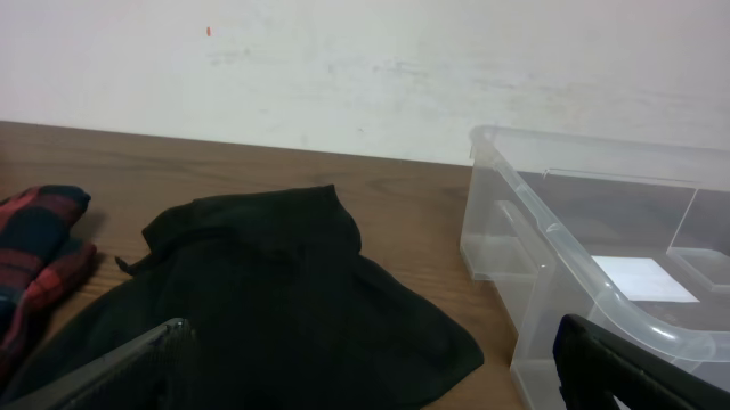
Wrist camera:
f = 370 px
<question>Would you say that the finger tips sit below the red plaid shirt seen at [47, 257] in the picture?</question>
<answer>Yes</answer>
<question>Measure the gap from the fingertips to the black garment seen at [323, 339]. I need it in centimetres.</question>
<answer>16.0 cm</answer>
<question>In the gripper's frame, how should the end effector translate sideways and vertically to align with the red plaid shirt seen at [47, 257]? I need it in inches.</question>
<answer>Left by 9.8 in and down by 3.5 in</answer>
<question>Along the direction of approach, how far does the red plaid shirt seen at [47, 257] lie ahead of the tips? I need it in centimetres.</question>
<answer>16.6 cm</answer>
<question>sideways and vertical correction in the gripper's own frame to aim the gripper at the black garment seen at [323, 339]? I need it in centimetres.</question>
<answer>Left by 2.8 cm and down by 11.4 cm</answer>
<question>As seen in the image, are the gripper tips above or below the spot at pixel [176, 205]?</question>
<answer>Below</answer>
